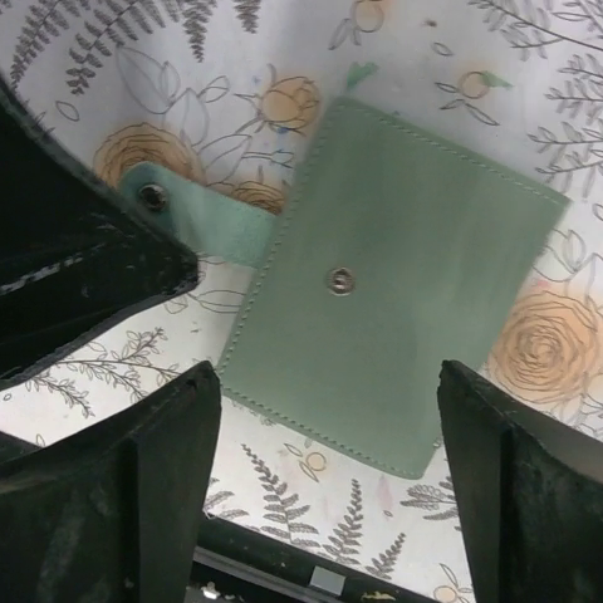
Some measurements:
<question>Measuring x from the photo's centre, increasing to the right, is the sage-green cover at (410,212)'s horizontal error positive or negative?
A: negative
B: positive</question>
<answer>B</answer>
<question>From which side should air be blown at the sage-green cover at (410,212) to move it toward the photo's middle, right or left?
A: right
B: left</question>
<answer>A</answer>
